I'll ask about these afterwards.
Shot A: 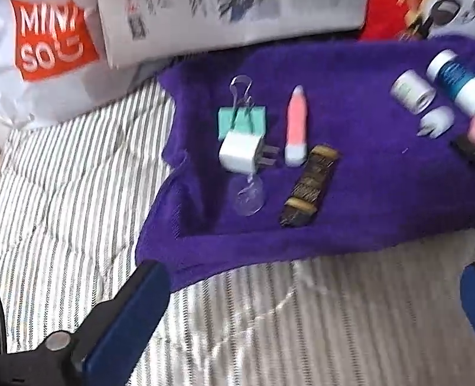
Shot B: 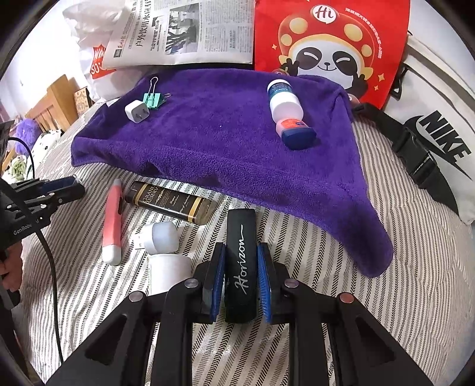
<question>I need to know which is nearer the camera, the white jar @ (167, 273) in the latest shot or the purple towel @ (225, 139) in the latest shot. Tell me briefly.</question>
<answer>The white jar is closer to the camera.</answer>
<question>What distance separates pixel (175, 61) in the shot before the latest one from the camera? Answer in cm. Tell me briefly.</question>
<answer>Looks like 38.9 cm.</answer>
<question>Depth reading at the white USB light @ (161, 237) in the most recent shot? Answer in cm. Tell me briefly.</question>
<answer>Its depth is about 11.0 cm.</answer>
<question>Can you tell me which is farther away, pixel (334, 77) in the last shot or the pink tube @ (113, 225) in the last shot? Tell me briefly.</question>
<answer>Pixel (334, 77) in the last shot.</answer>
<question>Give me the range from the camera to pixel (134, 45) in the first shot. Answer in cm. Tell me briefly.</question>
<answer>The camera is 25.7 cm from pixel (134, 45) in the first shot.</answer>
